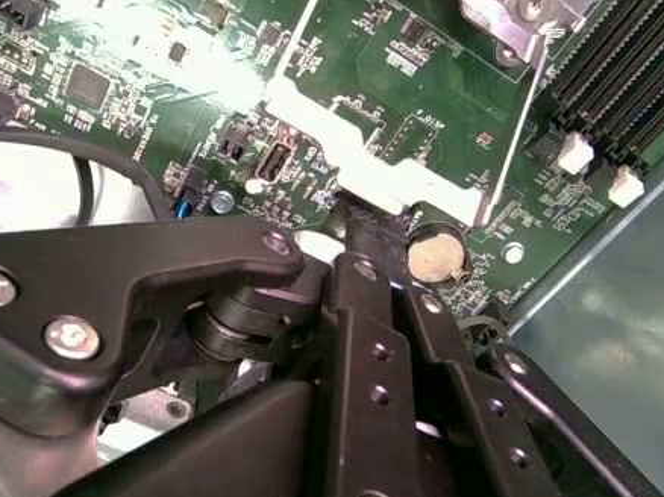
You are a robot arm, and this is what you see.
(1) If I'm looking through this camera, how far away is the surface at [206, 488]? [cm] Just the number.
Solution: 6.3
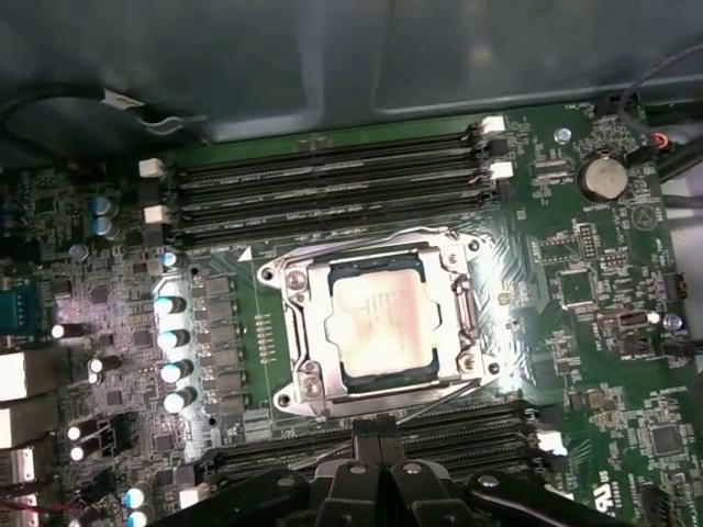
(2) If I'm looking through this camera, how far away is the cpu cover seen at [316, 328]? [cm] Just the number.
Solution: 18.8
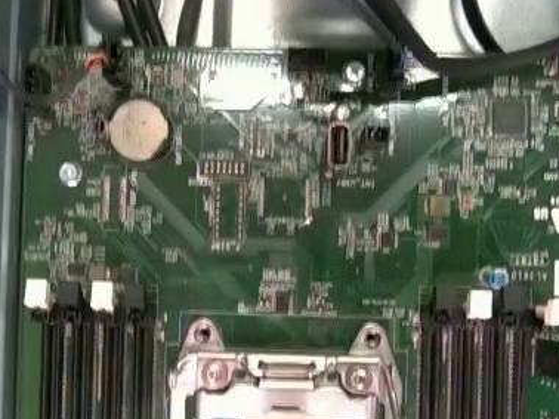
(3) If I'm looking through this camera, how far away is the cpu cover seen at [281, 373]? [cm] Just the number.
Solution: 18.4
